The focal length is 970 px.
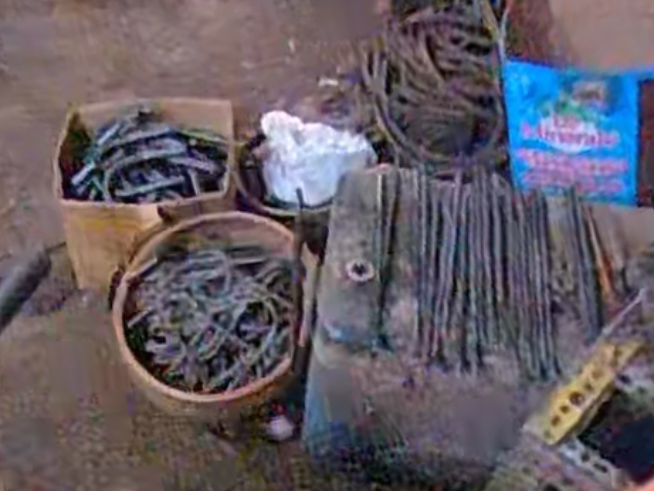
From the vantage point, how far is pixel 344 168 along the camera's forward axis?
67.90 inches

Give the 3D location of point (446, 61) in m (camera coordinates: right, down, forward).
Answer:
(0.226, -0.353, 1.948)

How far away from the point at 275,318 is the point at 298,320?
1.36 inches

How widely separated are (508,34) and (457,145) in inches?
11.59

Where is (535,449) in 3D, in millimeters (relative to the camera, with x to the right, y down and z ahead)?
(200, 198, 962)

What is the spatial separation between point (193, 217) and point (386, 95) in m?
0.555

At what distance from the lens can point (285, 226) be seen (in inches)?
62.21

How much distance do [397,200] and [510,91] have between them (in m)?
0.393

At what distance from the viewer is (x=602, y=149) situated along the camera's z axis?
1739 mm

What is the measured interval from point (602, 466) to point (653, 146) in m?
0.953

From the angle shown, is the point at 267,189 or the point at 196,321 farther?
the point at 267,189

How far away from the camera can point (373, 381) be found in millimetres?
1260

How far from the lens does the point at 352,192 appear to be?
1.428 m

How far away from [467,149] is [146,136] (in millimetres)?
576

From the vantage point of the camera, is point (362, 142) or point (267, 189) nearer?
point (267, 189)

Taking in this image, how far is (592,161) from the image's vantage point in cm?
174.0

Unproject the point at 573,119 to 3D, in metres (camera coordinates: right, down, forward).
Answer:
(0.409, -0.208, 1.709)

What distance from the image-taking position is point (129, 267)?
4.982 feet

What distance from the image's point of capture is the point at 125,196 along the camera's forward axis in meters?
1.576

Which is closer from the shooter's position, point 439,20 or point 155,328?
point 155,328

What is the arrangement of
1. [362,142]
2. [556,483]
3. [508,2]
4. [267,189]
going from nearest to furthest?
[556,483] < [267,189] < [362,142] < [508,2]

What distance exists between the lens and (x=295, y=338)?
58.38 inches

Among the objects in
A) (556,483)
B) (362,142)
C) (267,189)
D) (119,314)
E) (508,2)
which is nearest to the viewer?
(556,483)
